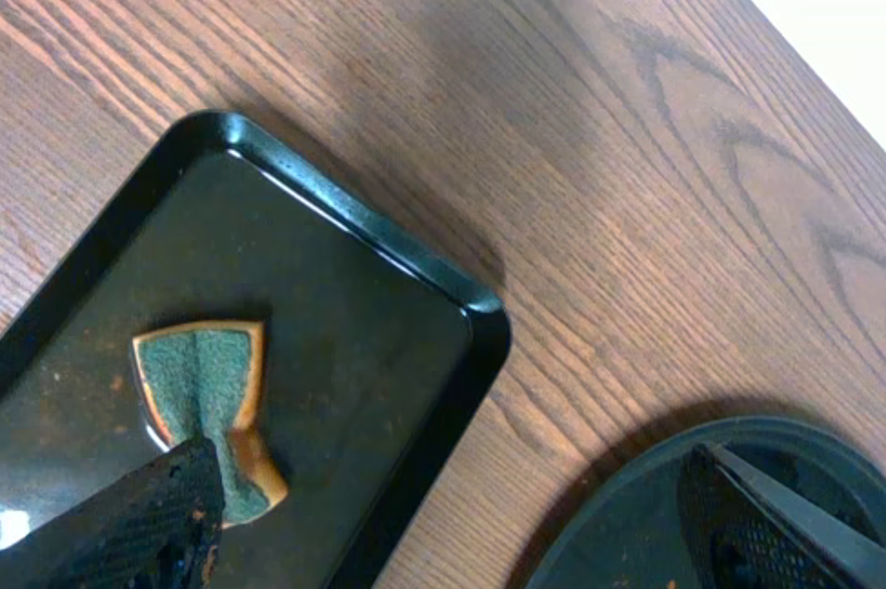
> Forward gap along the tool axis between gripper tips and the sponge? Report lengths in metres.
0.141 m.
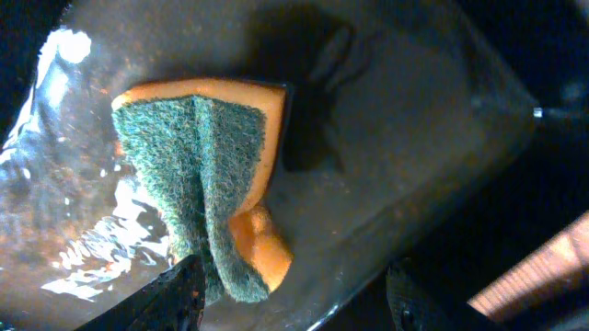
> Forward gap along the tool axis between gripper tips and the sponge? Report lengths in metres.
0.019 m.
